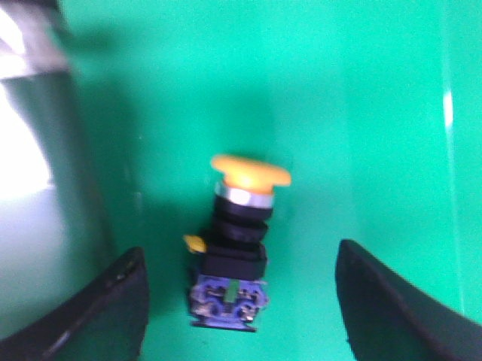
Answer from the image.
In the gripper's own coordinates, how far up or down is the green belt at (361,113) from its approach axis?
Go 2.7 cm up.
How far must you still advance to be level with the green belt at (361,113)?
I'd say 11.5 cm.
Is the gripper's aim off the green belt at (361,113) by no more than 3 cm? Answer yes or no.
No
